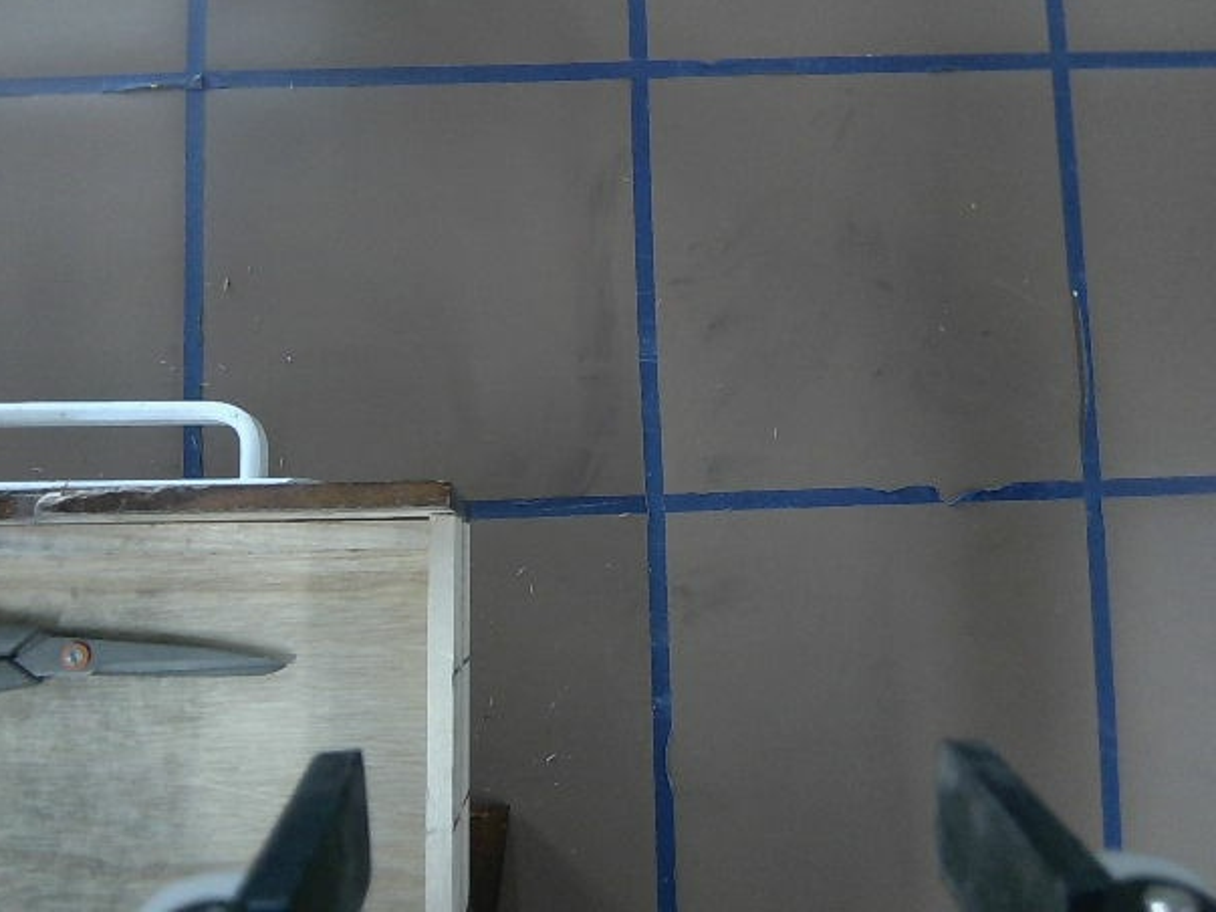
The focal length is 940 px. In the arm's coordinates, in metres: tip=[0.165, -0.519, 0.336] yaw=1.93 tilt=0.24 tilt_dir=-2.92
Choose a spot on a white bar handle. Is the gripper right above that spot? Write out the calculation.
White bar handle: pixel (31, 412)
Where the gripper would land: (584, 624)
Gap right in the picture ~ -0.210 m
Gap up in the picture ~ 0.093 m
Picture right, in the arm's axes = (cos(yaw), sin(yaw)) = (cos(1.93), sin(1.93)) = (-0.352, 0.936)
Picture up, in the arm's axes = (-sin(yaw), cos(yaw)) = (-0.936, -0.352)
Move = gap right * picture right + gap up * picture up = -0.210 * (-0.352, 0.936) + 0.093 * (-0.936, -0.352) = (-0.013, -0.229) m
New position = tip + move = (0.165, -0.519) + (-0.013, -0.229) = (0.152, -0.748) m
Distance to move = sqrt((-0.013)**2 + (-0.229)**2) = 0.229 m
Lined up (within 0.02 m)? 0.229 >= 0.02, so no
